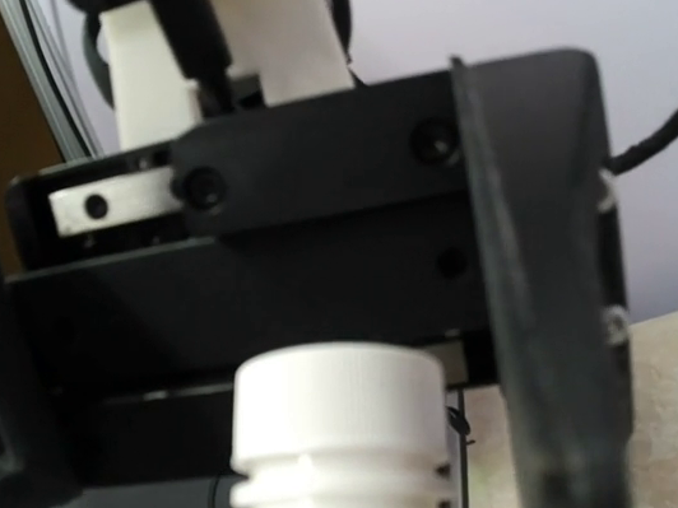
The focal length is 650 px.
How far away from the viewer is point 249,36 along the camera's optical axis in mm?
168

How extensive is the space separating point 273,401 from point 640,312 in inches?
26.54

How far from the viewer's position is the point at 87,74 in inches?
25.49

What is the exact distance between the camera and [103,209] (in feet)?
0.426

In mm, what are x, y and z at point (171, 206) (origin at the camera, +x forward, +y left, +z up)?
(127, 33, 9)

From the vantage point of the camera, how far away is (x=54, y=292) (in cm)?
11.8

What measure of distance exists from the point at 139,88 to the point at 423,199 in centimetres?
8.7

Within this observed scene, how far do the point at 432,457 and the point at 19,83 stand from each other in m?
1.348

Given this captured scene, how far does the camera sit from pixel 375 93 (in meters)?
0.101

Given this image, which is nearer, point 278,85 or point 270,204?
point 270,204

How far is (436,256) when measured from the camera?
0.364 feet

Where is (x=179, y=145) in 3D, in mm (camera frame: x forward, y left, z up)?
(108, 27, 18)

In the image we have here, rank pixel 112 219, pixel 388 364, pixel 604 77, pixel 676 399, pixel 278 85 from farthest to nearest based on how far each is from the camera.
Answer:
1. pixel 604 77
2. pixel 676 399
3. pixel 278 85
4. pixel 112 219
5. pixel 388 364

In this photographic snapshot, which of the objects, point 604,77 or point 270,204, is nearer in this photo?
point 270,204

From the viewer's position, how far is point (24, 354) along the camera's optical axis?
11.8cm

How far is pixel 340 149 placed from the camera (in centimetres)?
10.4

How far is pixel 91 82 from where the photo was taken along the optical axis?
2.132 ft

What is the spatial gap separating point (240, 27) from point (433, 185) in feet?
0.296

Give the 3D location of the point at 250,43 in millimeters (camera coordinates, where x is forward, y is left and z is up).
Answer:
(169, 24, 56)

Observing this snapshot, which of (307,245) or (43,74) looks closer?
(307,245)

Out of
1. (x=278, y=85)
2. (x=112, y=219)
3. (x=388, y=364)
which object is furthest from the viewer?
(x=278, y=85)

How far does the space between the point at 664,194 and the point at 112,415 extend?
0.620 m

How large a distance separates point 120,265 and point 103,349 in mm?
18
